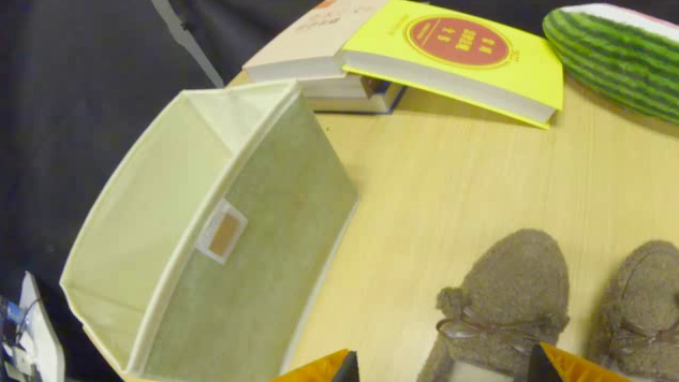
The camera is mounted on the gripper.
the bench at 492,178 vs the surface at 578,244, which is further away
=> the bench at 492,178
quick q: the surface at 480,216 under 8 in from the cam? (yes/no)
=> no
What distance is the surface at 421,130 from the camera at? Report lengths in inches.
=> 13.8 in
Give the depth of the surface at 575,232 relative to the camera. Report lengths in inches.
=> 8.7 in
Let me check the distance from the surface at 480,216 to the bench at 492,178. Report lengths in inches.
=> 1.8 in
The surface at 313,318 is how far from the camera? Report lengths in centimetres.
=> 26.2 cm
